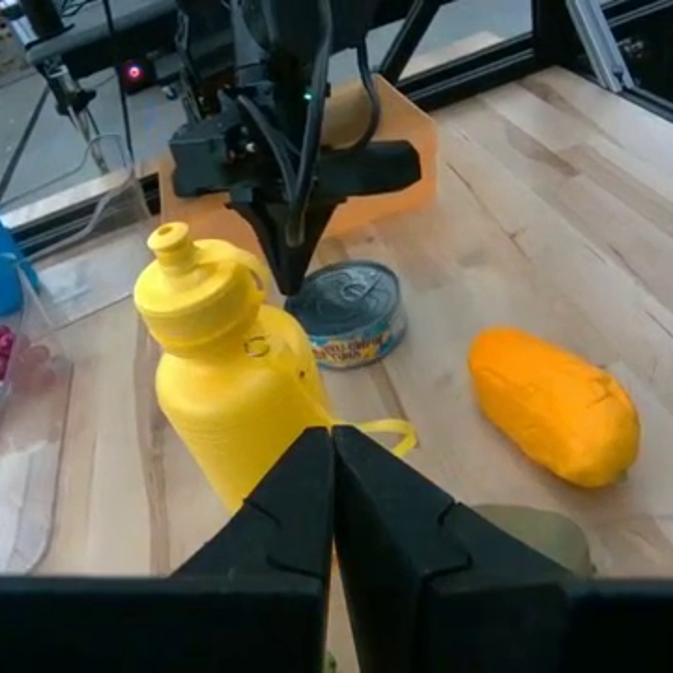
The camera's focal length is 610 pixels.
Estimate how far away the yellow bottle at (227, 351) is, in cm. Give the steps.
True size ≈ 6.6 cm
Endpoints: (157, 392), (288, 316)
Size in the image = √((288 − 157)² + (392 − 316)²) = 151 px
Depth = focal length × true size ÷ size in the image = 610 × 6.6 ÷ 151 = 26.7 cm
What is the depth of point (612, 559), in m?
0.283
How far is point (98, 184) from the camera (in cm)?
80.2
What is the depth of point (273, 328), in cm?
25.4
